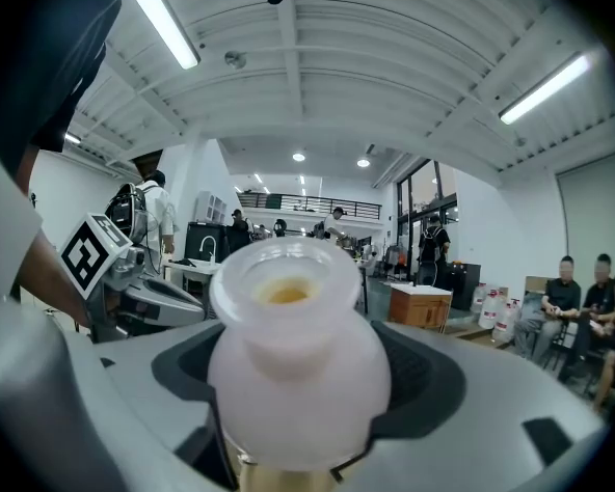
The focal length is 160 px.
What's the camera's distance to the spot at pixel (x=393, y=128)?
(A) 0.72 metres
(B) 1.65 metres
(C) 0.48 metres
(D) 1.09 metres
(B) 1.65 metres
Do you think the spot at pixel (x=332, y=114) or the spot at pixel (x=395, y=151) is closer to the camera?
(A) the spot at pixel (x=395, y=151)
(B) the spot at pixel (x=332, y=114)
(B) the spot at pixel (x=332, y=114)
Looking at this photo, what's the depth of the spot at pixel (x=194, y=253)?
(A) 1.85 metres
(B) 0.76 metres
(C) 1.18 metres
(A) 1.85 metres
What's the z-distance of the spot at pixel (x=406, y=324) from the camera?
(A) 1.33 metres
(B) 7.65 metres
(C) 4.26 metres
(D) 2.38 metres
(A) 1.33 metres
